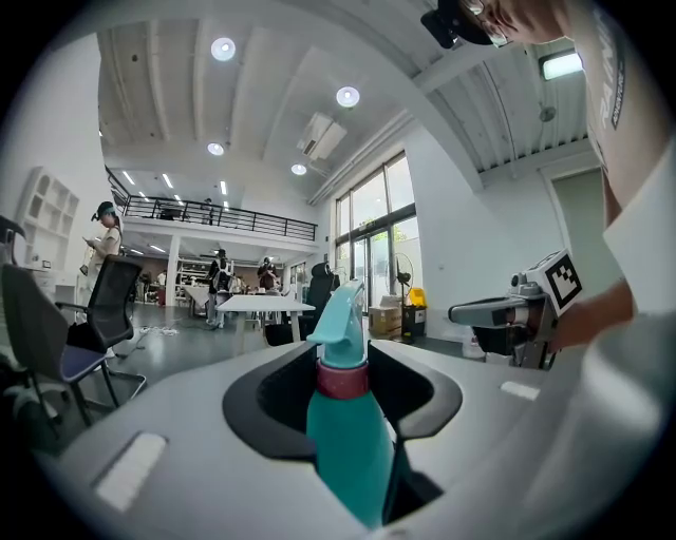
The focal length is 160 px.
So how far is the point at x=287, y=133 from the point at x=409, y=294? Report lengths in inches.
230.5 in
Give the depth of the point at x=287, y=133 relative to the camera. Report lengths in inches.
161.3 in
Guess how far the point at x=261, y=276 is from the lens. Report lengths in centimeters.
392.3 cm
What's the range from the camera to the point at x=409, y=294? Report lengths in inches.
117.3 in
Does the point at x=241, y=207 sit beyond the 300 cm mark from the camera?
yes
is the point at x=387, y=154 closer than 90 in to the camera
no
